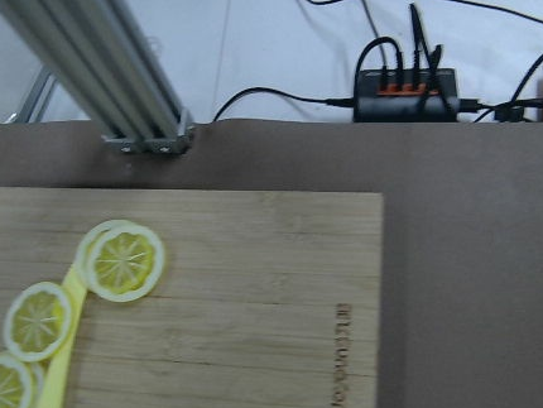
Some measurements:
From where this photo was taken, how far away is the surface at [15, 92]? Depth: 24.7 in.
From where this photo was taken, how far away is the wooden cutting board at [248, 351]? Depth: 15.8 in.
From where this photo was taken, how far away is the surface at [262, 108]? Depth: 24.1 in.
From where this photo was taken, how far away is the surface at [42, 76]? Depth: 25.3 in.
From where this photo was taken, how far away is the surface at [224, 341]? Depth: 16.0 in.
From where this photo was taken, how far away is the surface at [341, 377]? Depth: 15.2 in.
